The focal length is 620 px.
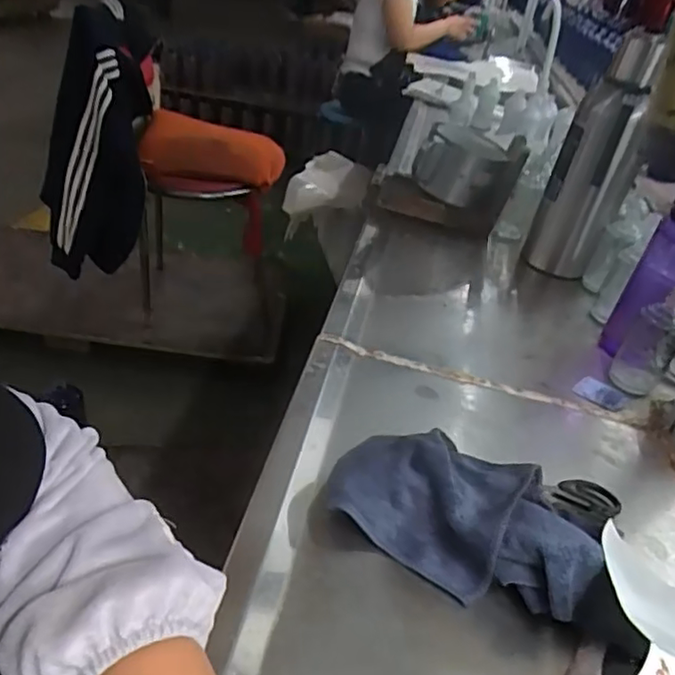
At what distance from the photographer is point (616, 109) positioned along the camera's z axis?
0.865 metres

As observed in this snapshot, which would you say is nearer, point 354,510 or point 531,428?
point 354,510

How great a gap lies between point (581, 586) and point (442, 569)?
0.312 feet

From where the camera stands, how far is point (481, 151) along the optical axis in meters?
1.035

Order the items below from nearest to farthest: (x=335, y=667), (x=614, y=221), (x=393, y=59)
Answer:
(x=335, y=667) < (x=614, y=221) < (x=393, y=59)

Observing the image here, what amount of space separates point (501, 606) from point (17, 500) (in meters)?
0.333

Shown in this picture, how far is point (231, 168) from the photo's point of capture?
156.9 centimetres

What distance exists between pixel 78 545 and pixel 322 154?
2184 millimetres

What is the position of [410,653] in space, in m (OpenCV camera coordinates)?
(0.048, 0.204, 0.394)

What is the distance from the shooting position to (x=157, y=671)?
250 millimetres

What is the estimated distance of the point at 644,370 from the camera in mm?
731

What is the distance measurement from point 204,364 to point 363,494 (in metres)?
1.240

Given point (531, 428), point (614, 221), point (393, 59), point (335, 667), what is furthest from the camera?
point (393, 59)

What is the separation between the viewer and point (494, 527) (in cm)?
43.3

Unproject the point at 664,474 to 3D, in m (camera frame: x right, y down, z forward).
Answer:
(0.325, 0.136, 0.621)

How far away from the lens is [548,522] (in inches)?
17.36

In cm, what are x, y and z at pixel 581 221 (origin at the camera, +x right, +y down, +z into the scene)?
(35.1, -16.7, 92.4)

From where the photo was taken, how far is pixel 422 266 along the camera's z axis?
0.981 meters

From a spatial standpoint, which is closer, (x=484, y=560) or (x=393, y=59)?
(x=484, y=560)

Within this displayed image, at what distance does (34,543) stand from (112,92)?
4.443ft

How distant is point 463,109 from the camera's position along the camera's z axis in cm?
160.3

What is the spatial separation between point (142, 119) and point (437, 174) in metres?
0.838
